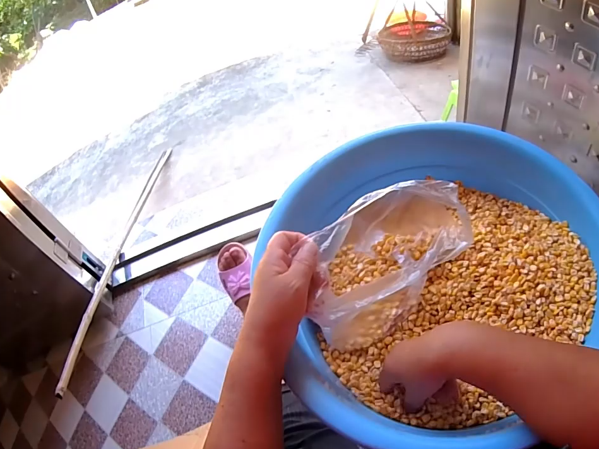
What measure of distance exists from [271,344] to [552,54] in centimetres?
72.4

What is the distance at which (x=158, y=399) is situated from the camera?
914mm

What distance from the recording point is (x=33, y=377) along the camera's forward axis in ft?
3.395

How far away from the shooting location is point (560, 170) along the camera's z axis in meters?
0.442

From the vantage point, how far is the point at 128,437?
0.862 m

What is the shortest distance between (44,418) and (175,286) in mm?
645

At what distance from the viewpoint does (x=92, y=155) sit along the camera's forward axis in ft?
7.633

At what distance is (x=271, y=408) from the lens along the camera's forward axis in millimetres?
325

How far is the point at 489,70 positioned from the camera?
755 millimetres

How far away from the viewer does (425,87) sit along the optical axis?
1.781 metres

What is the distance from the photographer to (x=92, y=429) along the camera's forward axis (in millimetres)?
892

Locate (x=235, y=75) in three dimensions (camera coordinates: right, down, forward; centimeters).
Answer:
(-44.4, -98.1, 240.4)

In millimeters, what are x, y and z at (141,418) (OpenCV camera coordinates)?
(-451, 495, 893)

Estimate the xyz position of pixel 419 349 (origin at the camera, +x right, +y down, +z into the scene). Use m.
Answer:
(0.113, 0.118, 0.341)

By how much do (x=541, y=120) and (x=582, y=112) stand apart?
11.8 cm
